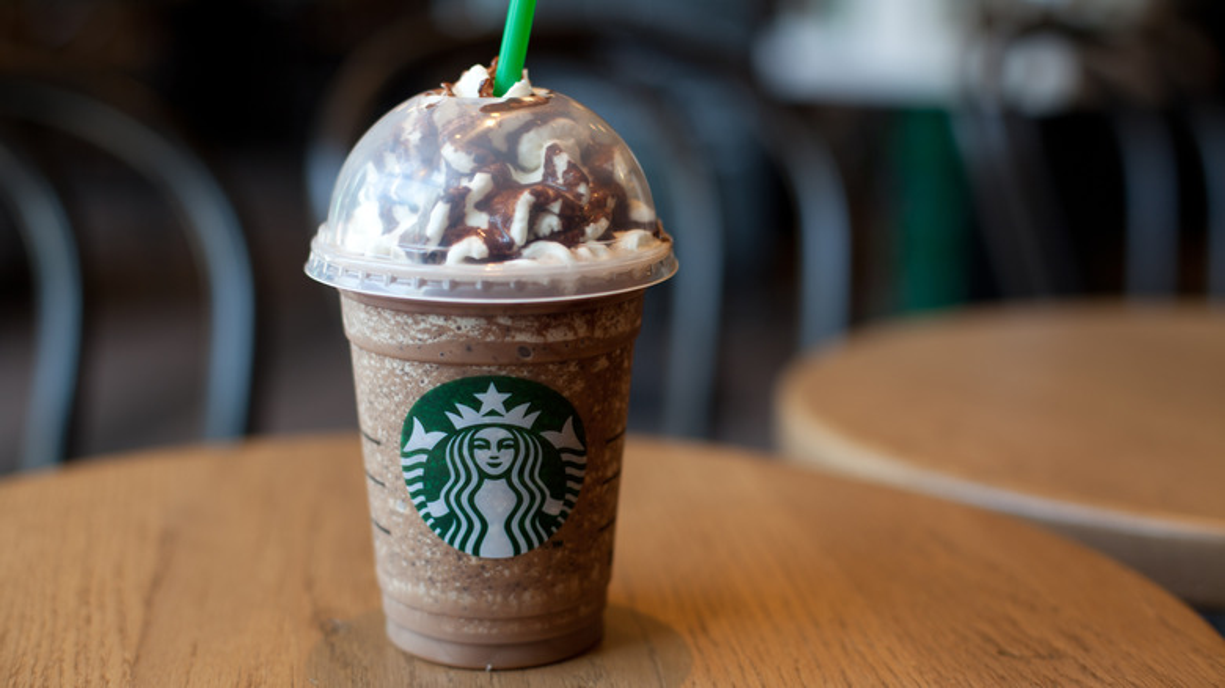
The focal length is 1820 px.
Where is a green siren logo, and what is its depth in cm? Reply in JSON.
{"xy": [493, 464], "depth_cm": 49.2}
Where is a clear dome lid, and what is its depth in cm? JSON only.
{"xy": [492, 204], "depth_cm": 47.4}
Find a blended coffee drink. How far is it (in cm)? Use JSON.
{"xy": [490, 358], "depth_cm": 48.1}
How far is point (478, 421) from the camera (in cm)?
48.8
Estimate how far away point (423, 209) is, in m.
0.476
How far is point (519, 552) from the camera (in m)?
0.503
